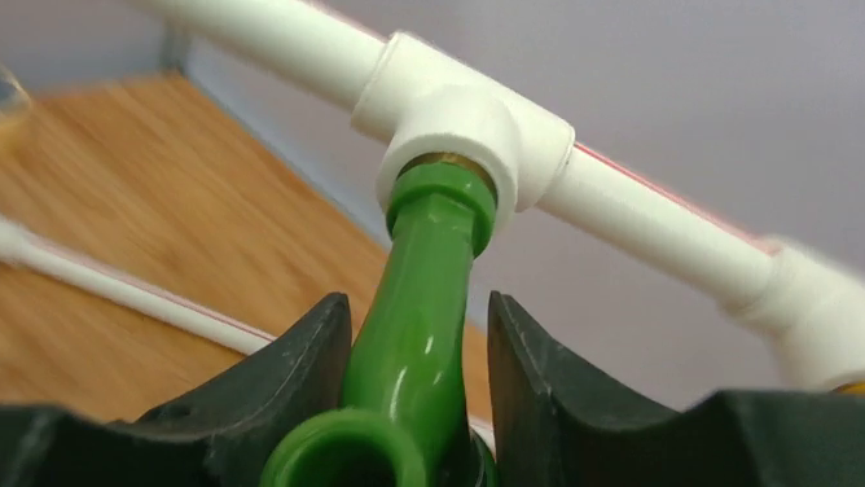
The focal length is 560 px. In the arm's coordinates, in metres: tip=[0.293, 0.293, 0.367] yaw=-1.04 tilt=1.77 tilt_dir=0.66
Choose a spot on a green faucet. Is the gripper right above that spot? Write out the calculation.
Green faucet: at (380, 473)
Where the gripper would land: (395, 307)
Error right in the image ~ -0.015 m
Error up in the image ~ -0.064 m
Image right, in the arm's axes = (cos(yaw), sin(yaw)) = (cos(-1.04), sin(-1.04)) = (0.506, -0.862)
Image up, in the arm's axes = (-sin(yaw), cos(yaw)) = (0.862, 0.506)
Move = error right * image right + error up * image up = -0.015 * (0.506, -0.862) + (-0.064) * (0.862, 0.506) = (-0.063, -0.019) m
Goal = tip + move = (0.293, 0.293) + (-0.063, -0.019) = (0.230, 0.274) m
Length of the move = sqrt((-0.063)**2 + (-0.019)**2) = 0.066 m
Lined up (within 0.02 m)? 0.066 >= 0.02, so no
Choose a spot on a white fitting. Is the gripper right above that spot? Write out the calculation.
White fitting: at (456, 121)
Where the gripper would land: (395, 307)
Error right in the image ~ -0.009 m, ignoring height (the point only appears right of the landing spot because of the viewpoint)
Error up in the image ~ 0.025 m
Image right, in the arm's axes = (cos(yaw), sin(yaw)) = (cos(-1.04), sin(-1.04)) = (0.506, -0.862)
Image up, in the arm's axes = (-sin(yaw), cos(yaw)) = (0.862, 0.506)
Move = error right * image right + error up * image up = -0.009 * (0.506, -0.862) + 0.025 * (0.862, 0.506) = (0.017, 0.020) m
Goal = tip + move = (0.293, 0.293) + (0.017, 0.020) = (0.310, 0.313) m
Length of the move = sqrt(0.017**2 + 0.020**2) = 0.026 m
Lined up (within 0.02 m)? 0.026 >= 0.02, so no
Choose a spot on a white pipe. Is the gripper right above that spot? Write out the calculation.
White pipe: at (623, 210)
Where the gripper would land: (395, 307)
Error right in the image ~ 0.059 m
Error up in the image ~ 0.042 m
Image right, in the arm's axes = (cos(yaw), sin(yaw)) = (cos(-1.04), sin(-1.04)) = (0.506, -0.862)
Image up, in the arm's axes = (-sin(yaw), cos(yaw)) = (0.862, 0.506)
Move = error right * image right + error up * image up = 0.059 * (0.506, -0.862) + 0.042 * (0.862, 0.506) = (0.066, -0.030) m
Goal = tip + move = (0.293, 0.293) + (0.066, -0.030) = (0.359, 0.263) m
Length of the move = sqrt(0.066**2 + (-0.030)**2) = 0.072 m
Lined up (within 0.02 m)? 0.072 >= 0.02, so no
